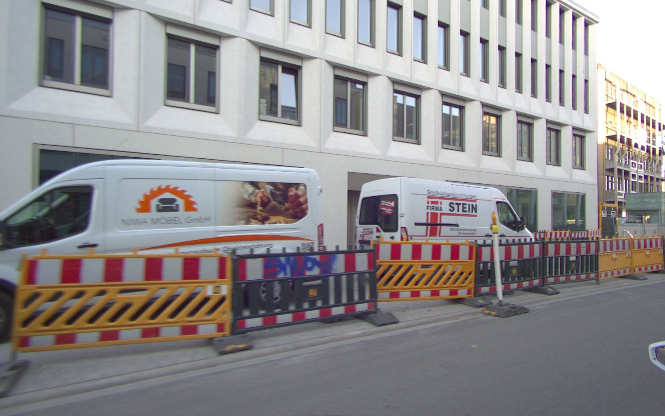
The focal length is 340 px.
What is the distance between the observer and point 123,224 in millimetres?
4931

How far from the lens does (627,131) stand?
45.6 metres

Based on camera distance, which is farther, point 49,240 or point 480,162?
point 480,162

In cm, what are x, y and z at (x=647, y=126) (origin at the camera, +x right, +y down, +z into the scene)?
(4549, -1177, 4968)

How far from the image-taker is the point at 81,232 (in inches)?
184

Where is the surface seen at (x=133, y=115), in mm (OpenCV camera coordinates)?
(-5082, -2315, 8619)

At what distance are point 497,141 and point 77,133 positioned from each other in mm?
16096

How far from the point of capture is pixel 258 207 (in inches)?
232

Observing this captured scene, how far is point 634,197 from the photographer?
1344 inches

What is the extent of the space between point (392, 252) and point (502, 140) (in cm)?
1331

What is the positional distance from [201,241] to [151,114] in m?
5.23

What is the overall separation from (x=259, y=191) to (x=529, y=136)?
53.9 feet

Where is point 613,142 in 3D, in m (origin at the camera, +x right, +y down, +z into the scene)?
(34.95, -8.23, 42.77)

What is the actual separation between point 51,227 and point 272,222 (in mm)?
3029

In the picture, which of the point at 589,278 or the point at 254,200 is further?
the point at 589,278

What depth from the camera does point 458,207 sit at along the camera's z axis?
27.5 ft

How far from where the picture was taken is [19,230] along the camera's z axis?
11.7 feet

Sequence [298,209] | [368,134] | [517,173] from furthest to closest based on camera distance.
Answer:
1. [517,173]
2. [368,134]
3. [298,209]

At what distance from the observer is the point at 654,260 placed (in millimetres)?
10341

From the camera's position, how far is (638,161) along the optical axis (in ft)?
159

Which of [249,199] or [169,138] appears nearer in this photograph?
[249,199]

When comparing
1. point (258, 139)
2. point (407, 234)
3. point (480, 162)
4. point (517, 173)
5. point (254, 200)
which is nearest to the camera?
point (254, 200)

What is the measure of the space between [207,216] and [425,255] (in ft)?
12.0
